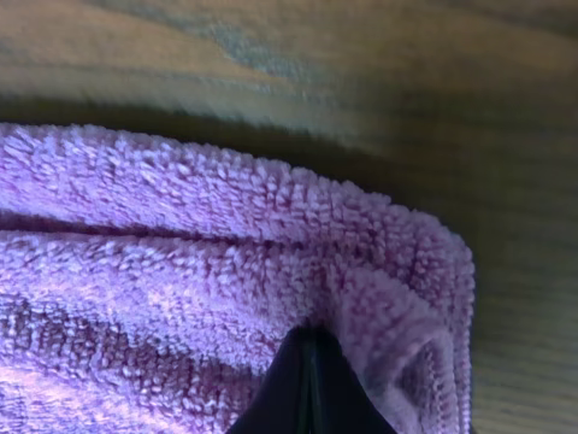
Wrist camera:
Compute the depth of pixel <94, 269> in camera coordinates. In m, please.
0.100 meters

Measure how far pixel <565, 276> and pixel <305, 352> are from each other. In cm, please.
5.8 centimeters

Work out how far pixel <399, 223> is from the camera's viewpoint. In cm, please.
8.2 centimeters

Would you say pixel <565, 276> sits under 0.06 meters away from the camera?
No

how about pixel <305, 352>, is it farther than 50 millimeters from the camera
Yes

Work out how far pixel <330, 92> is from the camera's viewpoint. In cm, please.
8.2 centimeters

